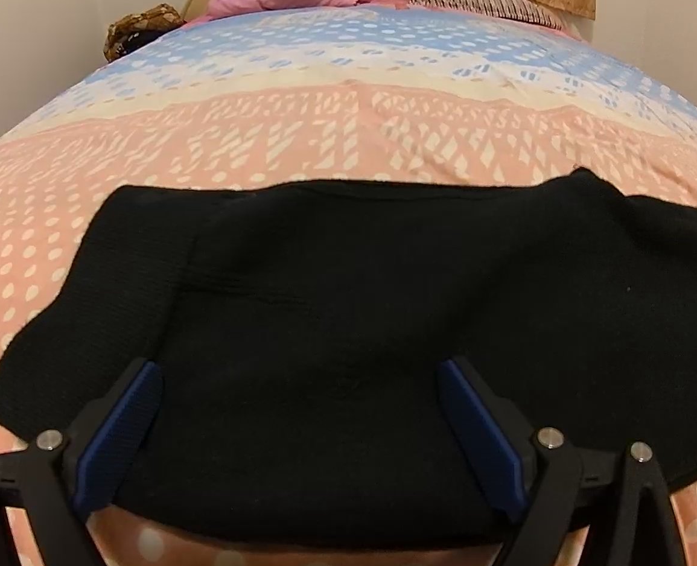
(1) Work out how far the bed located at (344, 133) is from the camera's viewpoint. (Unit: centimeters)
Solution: 22.0 cm
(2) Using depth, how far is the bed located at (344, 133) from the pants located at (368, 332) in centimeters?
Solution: 14.5 cm
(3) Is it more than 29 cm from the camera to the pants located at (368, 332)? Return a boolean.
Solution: False
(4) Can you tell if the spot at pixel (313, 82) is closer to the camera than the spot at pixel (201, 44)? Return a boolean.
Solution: True
